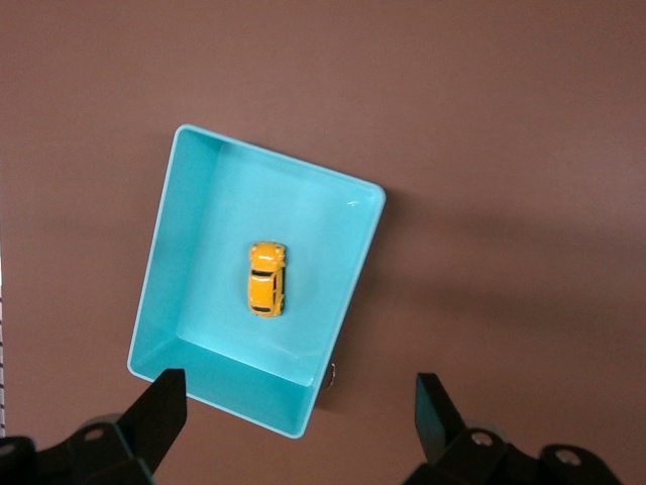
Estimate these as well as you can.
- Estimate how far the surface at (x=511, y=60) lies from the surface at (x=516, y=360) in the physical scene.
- 37.2 centimetres.
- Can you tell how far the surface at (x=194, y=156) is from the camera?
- 47.5 centimetres.
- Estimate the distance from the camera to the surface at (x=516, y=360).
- 51.1 centimetres.
